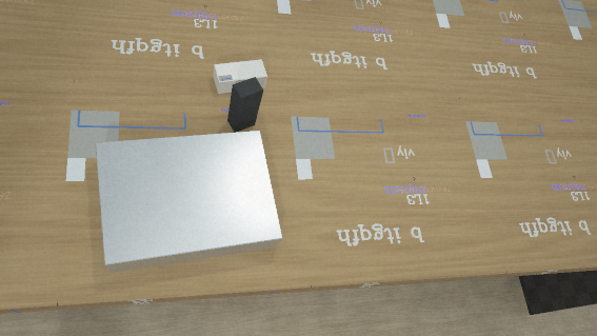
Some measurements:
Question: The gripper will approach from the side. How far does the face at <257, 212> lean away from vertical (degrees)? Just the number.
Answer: 90

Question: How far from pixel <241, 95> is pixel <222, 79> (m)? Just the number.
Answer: 0.072

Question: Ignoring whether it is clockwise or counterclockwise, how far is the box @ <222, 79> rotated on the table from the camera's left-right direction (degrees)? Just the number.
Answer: 18

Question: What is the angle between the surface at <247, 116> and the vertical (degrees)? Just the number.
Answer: 0

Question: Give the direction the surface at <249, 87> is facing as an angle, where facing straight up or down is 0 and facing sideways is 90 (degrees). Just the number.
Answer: 1

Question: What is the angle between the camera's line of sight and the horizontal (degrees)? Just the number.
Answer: 61

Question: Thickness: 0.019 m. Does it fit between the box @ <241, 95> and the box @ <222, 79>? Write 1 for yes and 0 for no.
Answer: 1

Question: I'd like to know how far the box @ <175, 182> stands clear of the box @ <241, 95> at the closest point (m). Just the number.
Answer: 0.018

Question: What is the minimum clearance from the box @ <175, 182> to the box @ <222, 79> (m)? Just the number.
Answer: 0.071

